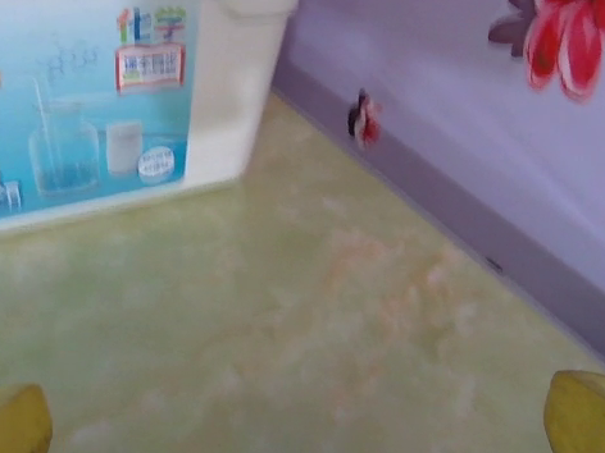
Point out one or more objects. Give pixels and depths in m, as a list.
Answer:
- white box (67, 54): 0.179 m

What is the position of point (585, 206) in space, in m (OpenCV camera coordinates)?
(0.166, -0.012, 0.296)

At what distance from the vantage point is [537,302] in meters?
0.338

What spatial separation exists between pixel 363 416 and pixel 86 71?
0.567 feet

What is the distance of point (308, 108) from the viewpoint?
46.6 centimetres

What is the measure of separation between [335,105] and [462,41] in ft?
0.449

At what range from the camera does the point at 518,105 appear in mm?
308

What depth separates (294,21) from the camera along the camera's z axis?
0.446m

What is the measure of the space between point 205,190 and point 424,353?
0.145 metres

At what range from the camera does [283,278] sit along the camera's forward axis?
0.245m

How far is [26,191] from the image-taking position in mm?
212

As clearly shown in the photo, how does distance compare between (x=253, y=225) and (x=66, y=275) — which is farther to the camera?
(x=253, y=225)

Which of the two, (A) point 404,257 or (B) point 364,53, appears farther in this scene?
(B) point 364,53

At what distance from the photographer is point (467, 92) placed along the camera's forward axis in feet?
1.090

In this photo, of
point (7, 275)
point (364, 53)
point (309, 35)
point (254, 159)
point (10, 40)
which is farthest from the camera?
point (309, 35)

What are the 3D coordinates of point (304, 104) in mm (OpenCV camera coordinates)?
(2, -116, 470)

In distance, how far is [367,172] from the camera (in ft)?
1.078

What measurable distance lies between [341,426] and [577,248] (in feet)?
0.653
